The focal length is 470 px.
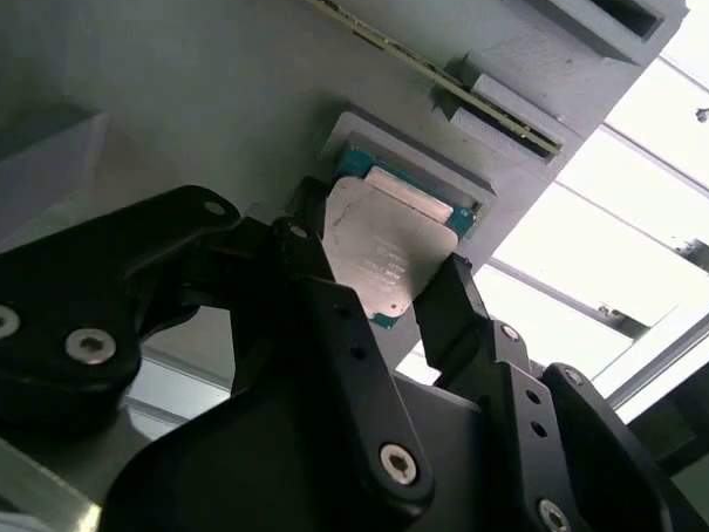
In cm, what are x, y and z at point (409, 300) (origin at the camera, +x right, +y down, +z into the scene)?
(1.9, 1.2, 15.9)

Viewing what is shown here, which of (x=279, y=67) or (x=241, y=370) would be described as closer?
(x=241, y=370)

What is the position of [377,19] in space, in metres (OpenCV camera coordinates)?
(0.007, -0.072, 0.134)

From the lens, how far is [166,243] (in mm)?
90

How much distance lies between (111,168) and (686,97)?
19.5 centimetres

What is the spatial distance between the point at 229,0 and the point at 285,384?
0.374 feet

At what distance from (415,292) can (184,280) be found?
3.17 inches

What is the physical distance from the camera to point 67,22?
13.7cm

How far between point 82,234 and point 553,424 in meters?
0.10

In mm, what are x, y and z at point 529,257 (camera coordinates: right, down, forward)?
(69, -3, 183)

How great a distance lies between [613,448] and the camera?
96mm

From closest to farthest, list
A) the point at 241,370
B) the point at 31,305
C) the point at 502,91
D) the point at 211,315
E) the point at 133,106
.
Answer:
the point at 31,305 < the point at 241,370 < the point at 502,91 < the point at 133,106 < the point at 211,315

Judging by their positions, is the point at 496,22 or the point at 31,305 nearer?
the point at 31,305

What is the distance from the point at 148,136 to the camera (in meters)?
0.15

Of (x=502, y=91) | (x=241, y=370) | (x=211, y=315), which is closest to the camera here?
(x=241, y=370)

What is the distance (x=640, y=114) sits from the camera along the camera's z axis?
154mm

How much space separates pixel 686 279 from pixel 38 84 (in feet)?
0.81

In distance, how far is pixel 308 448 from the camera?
2.75 inches

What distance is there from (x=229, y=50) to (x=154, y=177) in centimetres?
5.2

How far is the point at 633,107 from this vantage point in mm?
153

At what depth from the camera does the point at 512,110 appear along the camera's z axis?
0.13 m

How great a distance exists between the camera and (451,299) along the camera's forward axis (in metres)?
0.14
